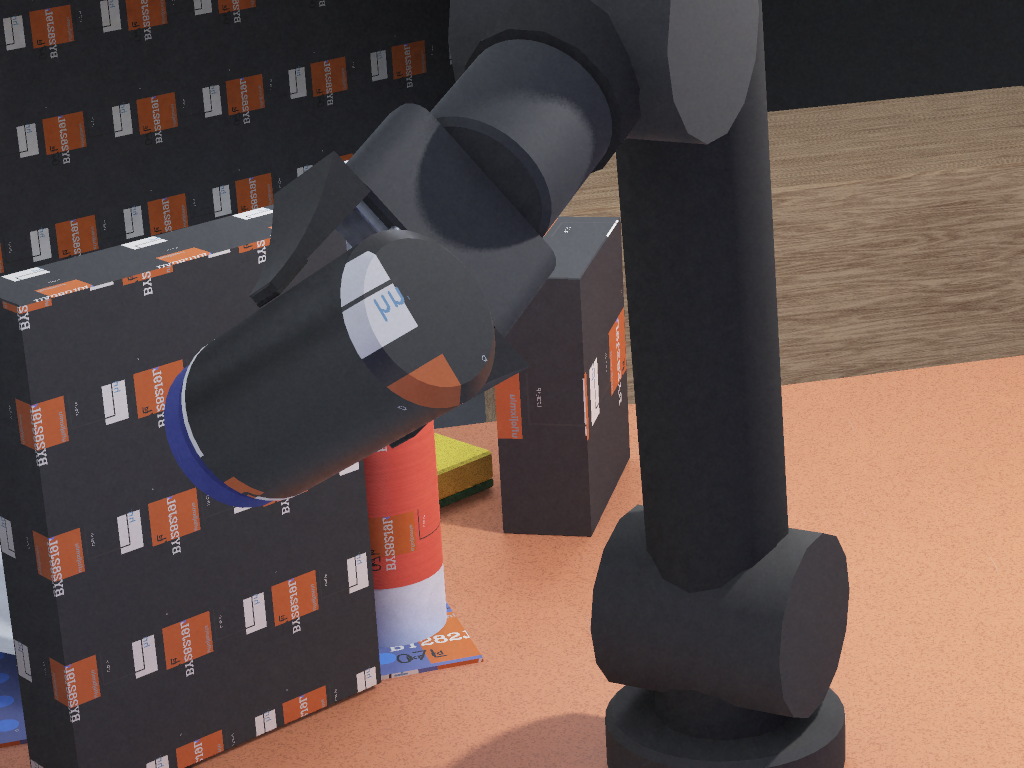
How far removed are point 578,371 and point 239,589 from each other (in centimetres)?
34.4

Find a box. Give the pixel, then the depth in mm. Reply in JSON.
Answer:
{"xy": [567, 388], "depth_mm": 1608}

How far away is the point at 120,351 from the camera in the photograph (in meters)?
1.262

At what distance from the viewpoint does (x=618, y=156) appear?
1.185m

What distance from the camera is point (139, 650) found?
131.3 centimetres

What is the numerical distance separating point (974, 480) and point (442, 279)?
2.967 ft

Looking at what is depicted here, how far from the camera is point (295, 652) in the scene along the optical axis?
54.71 inches

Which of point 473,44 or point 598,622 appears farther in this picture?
point 598,622

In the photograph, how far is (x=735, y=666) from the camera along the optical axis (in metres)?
1.247

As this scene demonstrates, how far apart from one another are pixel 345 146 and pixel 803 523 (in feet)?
12.090

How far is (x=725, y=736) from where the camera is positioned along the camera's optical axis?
1282 millimetres

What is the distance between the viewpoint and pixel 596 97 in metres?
1.020

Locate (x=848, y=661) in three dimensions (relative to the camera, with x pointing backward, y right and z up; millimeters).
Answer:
(-1441, 204, -169)

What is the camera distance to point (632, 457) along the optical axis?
1.779 m

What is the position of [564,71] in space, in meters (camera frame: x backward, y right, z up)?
(-1.013, 0.022, 0.133)

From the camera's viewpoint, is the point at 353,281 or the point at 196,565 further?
the point at 196,565

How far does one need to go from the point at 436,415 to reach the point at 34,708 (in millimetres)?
538

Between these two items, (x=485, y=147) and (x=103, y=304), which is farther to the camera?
(x=103, y=304)
